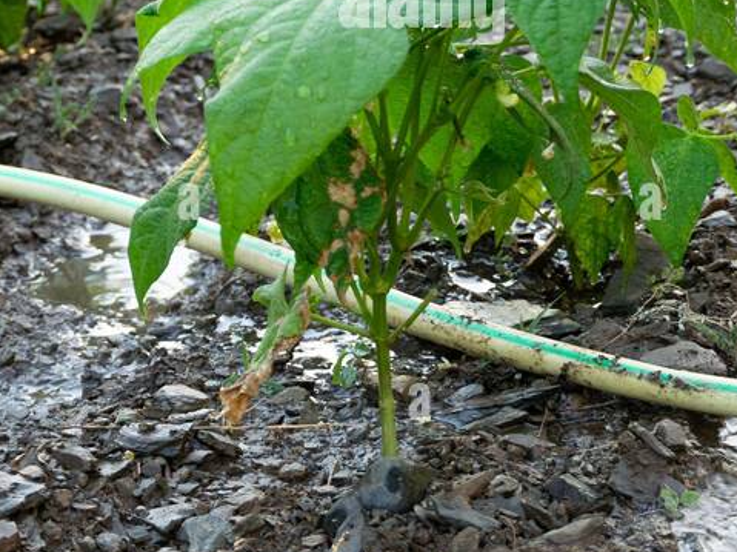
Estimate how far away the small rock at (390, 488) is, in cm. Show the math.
Edges: (359, 485), (430, 485)
Actual span ≈ 8.5 cm
Apparent span = 430 - 359 = 71 px
Focal length ≈ 1920 px
Depth = focal length · actual span / apparent span = 1920 · 8.5 / 71 = 229.9 cm
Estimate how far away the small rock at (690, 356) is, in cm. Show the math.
Edges: (641, 354), (727, 368)
Actual span ≈ 11.7 cm
Apparent span = √((727 - 641)² + (368 - 354)²) = 87 px
Depth = focal length · actual span / apparent span = 1920 · 11.7 / 87 = 258.2 cm
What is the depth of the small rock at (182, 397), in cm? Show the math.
Edges: (153, 396), (211, 399)
Actual span ≈ 8.0 cm
Apparent span = √((211 - 153)² + (399 - 396)²) = 58 px
Depth = focal length · actual span / apparent span = 1920 · 8.0 / 58 = 264.8 cm
